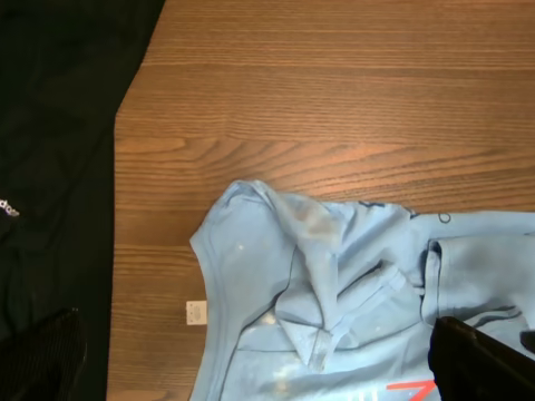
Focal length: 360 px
Q: In the direction the fingers point, how far is the black garment near column 2, row 167 ahead of the jaws? Tell me briefly.
A: Looks like 11.8 inches.
Q: What lateral offset separates the black garment near column 2, row 167 from the gripper's fingertips? Tell me briefly.
A: 11.1 inches left or so.
